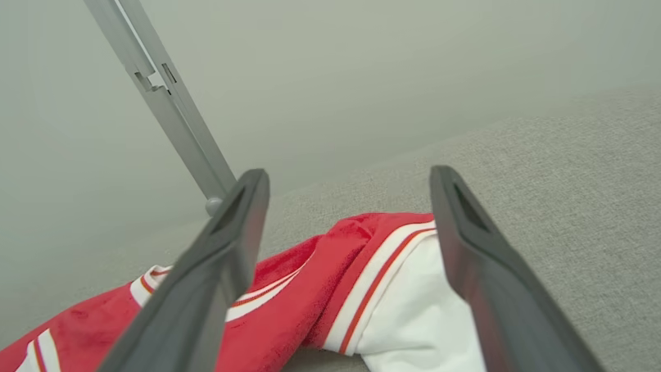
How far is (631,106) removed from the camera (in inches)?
14.69

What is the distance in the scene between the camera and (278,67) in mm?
653

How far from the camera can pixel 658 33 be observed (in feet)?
2.098

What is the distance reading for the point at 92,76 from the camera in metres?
0.655

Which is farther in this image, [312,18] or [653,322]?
[312,18]

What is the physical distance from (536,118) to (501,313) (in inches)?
15.57

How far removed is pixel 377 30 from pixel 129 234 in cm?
62.2

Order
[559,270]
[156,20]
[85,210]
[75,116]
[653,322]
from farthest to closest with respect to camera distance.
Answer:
[85,210] → [75,116] → [156,20] → [559,270] → [653,322]

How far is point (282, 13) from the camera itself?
23.91 inches

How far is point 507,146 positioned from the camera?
0.379 metres

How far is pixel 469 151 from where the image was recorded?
0.395 meters

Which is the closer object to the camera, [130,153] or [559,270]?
[559,270]

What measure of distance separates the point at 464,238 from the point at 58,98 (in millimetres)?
782

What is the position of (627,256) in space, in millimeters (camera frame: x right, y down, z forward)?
(176, 42, 239)

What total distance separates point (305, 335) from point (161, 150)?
0.590 m

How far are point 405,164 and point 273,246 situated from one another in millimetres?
160

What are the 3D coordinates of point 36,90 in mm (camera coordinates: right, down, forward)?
(-497, -161, 665)

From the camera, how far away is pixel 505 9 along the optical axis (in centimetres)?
61.2

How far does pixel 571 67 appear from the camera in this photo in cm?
66.5

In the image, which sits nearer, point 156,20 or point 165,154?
point 156,20

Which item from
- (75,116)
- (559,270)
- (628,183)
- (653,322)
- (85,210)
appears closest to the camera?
(653,322)

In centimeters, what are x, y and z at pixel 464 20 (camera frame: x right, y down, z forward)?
(21.5, -26.5, 62.0)

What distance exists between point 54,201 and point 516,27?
0.894 metres
